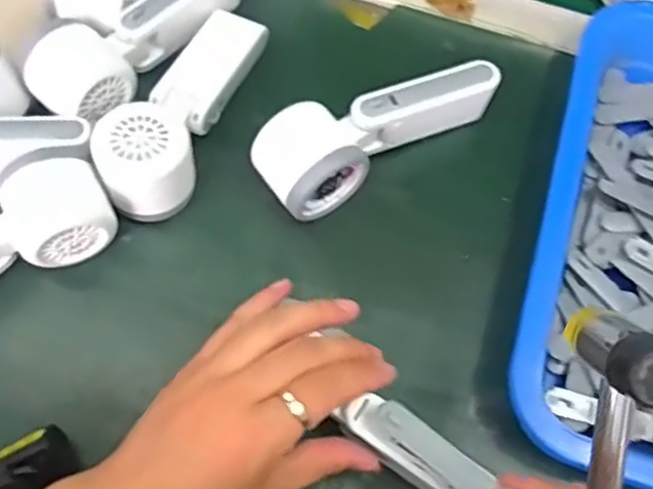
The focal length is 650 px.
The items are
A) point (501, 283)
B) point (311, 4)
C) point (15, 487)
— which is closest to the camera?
point (15, 487)

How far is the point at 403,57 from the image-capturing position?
0.495 metres

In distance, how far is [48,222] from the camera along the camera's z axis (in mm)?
370

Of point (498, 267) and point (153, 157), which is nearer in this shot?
point (153, 157)

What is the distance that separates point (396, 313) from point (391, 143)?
11.5cm

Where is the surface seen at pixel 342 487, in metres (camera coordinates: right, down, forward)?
(0.009, 0.138, 0.364)

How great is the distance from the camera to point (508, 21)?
506 millimetres

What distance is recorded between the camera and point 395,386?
389 mm

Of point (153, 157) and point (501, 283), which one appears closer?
point (153, 157)

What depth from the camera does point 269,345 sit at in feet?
1.020

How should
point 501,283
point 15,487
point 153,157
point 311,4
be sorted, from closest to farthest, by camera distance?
1. point 15,487
2. point 153,157
3. point 501,283
4. point 311,4

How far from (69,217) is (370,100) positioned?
0.196 metres

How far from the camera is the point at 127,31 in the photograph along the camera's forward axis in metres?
0.434

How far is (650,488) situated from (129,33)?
1.393 feet

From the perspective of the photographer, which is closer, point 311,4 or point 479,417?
point 479,417

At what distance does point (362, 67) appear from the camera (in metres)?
0.492

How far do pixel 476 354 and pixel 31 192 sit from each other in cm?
28.5

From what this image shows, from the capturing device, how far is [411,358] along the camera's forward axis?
15.76 inches

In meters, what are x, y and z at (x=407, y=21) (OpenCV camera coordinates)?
(0.060, -0.168, 0.501)

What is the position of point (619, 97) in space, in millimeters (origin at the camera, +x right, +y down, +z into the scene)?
(205, -102, 470)

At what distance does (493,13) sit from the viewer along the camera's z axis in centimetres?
50.7

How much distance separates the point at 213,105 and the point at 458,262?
0.629 feet

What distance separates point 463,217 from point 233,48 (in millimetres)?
197
